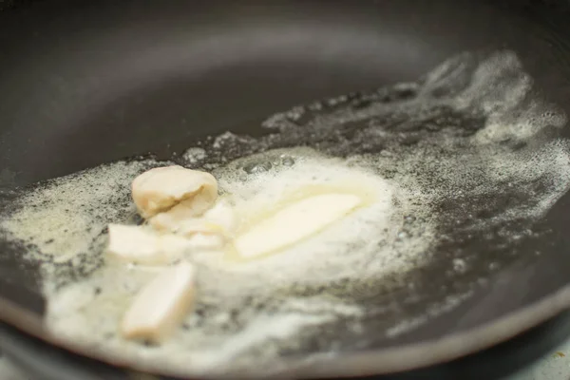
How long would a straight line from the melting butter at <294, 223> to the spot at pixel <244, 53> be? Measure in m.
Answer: 0.125 m
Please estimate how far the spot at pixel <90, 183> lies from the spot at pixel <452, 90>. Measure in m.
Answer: 0.155 m
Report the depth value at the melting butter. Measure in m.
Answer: 0.318 m
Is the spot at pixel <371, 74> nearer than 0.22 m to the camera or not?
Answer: no
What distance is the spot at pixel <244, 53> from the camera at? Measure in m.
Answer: 0.418 m
